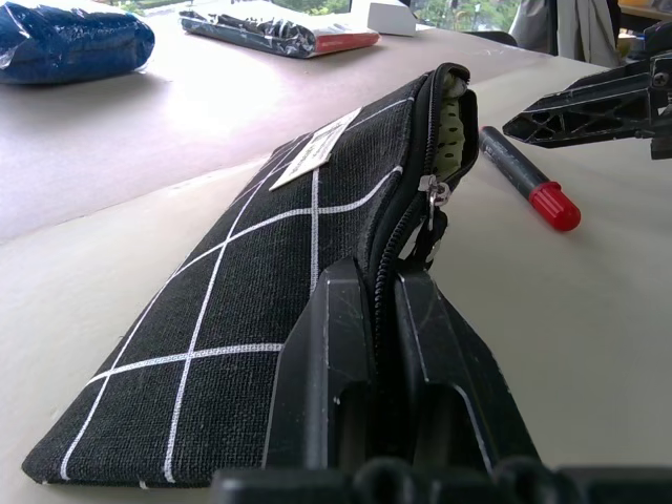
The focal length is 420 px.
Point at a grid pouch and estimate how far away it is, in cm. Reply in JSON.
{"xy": [171, 412], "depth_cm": 10.5}
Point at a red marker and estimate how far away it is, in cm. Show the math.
Location: (544, 194)
Opposite edges: (517, 189), (538, 169)
Size in pixels = √((538 − 517)² + (189 − 169)²) = 29 px
Actual size ≈ 1.8 cm
Depth = focal length × actual size / size in pixels = 420 × 1.8 / 29 = 26.1 cm
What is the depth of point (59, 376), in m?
0.133
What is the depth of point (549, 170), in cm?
30.1
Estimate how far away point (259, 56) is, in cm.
46.5
